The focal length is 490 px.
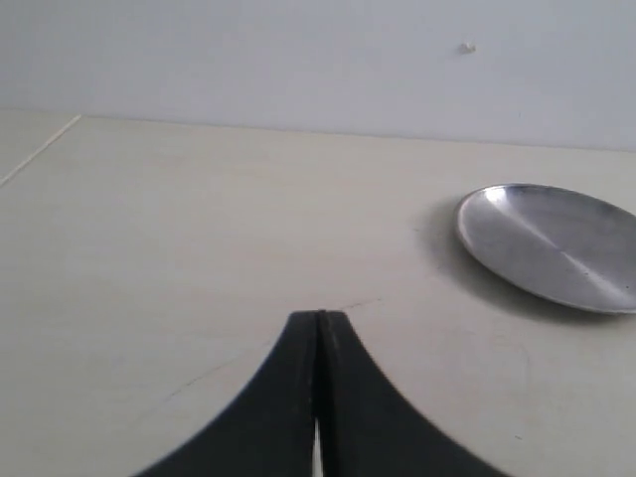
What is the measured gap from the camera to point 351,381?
8.4 cm

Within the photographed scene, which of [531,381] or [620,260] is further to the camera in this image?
[620,260]

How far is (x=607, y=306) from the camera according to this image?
0.402 m

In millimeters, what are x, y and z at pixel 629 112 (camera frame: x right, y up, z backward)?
(413, 137, -652)

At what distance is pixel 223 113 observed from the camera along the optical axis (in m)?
0.681

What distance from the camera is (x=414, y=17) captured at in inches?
23.39

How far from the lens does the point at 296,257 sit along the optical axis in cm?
44.4

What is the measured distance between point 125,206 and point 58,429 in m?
0.257

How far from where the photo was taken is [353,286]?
1.354 ft

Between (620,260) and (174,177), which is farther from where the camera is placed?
(174,177)

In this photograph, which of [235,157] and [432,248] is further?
[235,157]

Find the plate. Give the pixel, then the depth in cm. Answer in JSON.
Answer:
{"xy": [552, 243], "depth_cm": 47.5}

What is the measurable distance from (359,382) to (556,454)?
0.896ft

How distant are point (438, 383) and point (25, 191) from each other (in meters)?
0.457

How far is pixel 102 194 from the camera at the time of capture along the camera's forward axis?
0.524 metres

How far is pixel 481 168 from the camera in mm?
613

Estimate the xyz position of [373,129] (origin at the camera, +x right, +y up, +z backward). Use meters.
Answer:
(0.079, 0.121, -0.681)

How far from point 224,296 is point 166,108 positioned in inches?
14.90
